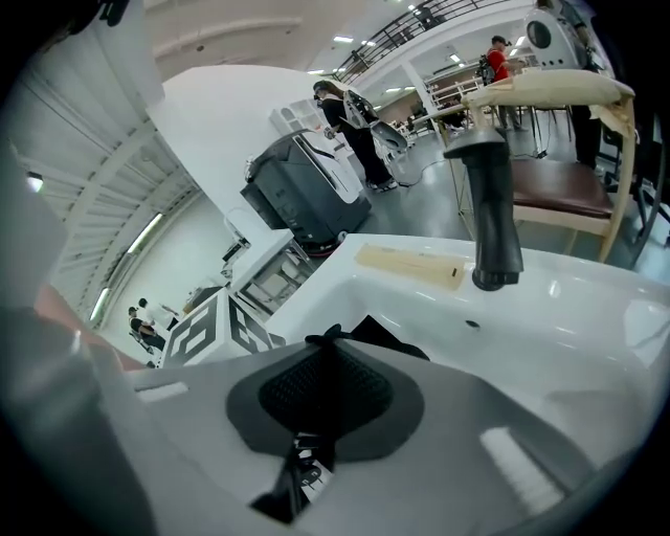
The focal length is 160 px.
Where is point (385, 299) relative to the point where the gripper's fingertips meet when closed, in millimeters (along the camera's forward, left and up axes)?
(186, -112, -18)

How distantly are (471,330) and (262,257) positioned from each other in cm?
94.8

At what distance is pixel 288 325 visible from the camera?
332 mm

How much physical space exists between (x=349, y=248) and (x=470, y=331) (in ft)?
1.057

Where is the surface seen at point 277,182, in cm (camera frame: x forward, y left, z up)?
(120.0, 44.1, 66.9)

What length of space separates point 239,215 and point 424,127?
19.732ft

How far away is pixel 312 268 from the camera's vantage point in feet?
3.654

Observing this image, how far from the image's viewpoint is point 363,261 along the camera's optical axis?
345mm

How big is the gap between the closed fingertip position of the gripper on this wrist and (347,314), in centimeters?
26.0

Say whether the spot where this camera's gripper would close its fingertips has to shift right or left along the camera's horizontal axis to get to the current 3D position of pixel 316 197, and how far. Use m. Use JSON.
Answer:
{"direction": "left", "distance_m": 0.116}

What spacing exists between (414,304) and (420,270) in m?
0.056

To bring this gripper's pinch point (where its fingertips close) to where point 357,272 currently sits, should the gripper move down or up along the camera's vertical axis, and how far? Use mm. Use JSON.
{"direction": "up", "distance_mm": 32}

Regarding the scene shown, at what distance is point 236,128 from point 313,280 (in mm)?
2884

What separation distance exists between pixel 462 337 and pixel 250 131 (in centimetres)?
314.3

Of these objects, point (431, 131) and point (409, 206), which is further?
point (431, 131)

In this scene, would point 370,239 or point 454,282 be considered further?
point 370,239

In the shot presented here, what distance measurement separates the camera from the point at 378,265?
310mm

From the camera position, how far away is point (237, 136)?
181.2cm

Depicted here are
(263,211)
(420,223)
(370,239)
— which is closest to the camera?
(370,239)

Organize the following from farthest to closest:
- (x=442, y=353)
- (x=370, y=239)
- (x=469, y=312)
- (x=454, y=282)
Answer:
(x=370, y=239), (x=442, y=353), (x=454, y=282), (x=469, y=312)

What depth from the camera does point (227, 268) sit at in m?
1.631

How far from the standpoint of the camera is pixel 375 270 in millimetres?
310

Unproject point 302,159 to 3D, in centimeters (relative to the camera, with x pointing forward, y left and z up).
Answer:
(115.4, 23.8, 84.7)

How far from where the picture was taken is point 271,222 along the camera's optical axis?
173.8 cm

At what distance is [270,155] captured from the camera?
3.445ft

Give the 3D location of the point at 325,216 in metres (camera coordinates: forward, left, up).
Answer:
(1.348, 0.054, 0.410)

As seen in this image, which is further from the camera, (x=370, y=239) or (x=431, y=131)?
(x=431, y=131)
